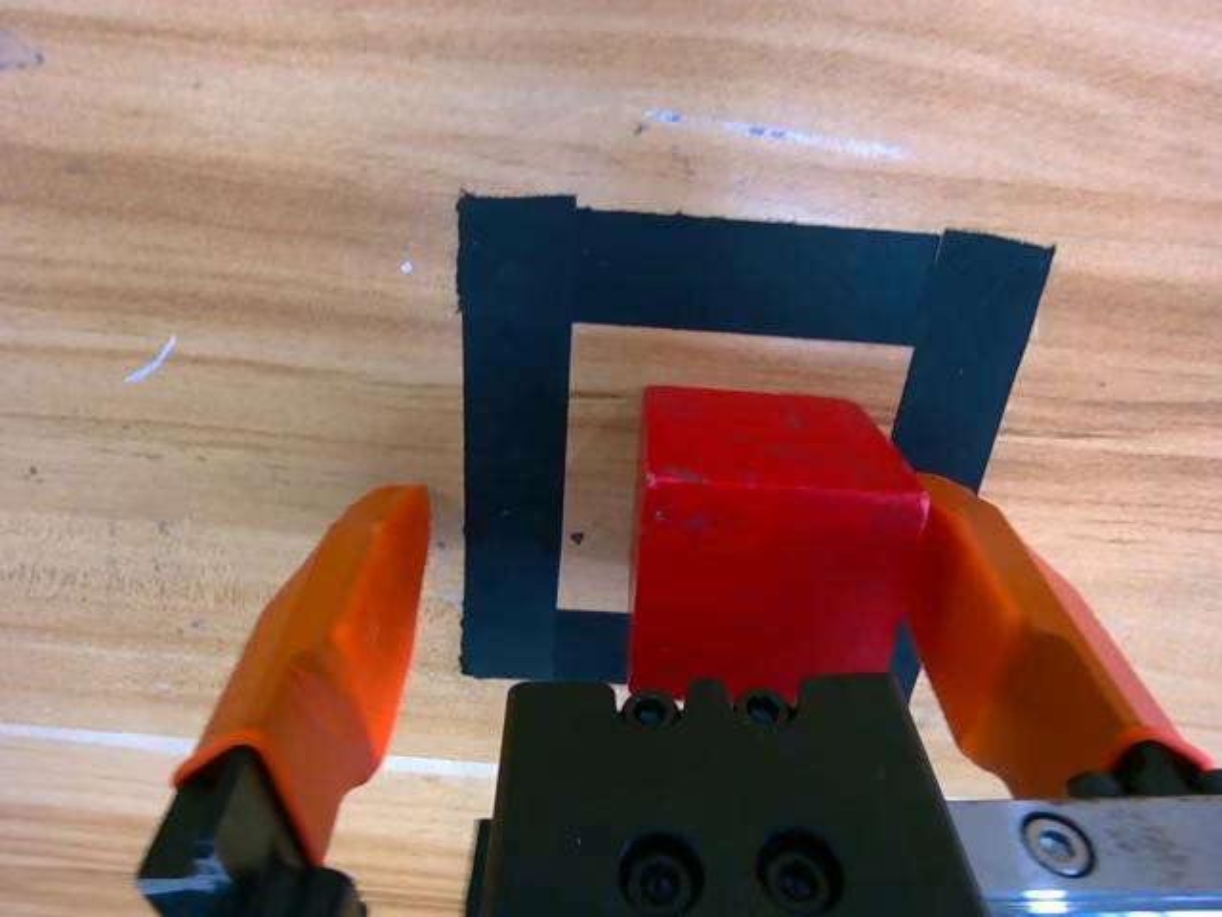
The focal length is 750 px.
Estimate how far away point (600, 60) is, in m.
0.118
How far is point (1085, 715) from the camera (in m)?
0.087
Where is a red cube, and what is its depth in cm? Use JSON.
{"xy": [783, 511], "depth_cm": 10.4}
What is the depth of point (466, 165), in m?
0.125
